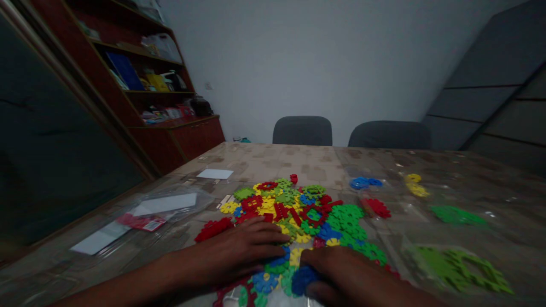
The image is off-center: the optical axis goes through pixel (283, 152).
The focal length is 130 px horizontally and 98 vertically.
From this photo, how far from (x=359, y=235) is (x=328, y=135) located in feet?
2.557

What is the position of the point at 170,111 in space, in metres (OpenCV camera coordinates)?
(-1.245, -0.593, 1.480)

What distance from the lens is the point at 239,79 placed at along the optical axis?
1.435 meters

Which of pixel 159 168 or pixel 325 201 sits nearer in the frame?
pixel 325 201

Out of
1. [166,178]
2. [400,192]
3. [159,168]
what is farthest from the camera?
[159,168]

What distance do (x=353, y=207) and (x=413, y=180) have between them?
26.5cm

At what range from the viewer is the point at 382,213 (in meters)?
0.310

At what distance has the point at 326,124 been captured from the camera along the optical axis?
3.042 ft

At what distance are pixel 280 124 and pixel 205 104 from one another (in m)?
1.220

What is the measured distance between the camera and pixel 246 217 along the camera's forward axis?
1.002ft

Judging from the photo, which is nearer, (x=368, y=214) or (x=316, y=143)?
(x=368, y=214)

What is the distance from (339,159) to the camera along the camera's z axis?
596mm

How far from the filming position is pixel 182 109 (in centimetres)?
158.2

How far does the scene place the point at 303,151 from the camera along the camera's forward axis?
0.673 metres

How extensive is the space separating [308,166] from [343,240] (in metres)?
0.324

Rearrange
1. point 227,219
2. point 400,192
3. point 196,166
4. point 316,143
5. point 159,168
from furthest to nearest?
point 159,168 > point 316,143 > point 196,166 > point 400,192 > point 227,219

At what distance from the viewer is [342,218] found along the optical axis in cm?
30.3

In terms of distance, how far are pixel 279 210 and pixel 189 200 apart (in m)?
0.239

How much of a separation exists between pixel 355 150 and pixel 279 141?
483mm

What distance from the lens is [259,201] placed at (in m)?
0.352

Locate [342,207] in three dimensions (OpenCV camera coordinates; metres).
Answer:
(0.144, 0.181, 0.327)

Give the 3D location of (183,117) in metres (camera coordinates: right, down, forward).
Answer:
(-1.118, -0.499, 1.495)

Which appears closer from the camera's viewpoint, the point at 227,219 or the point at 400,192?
the point at 227,219
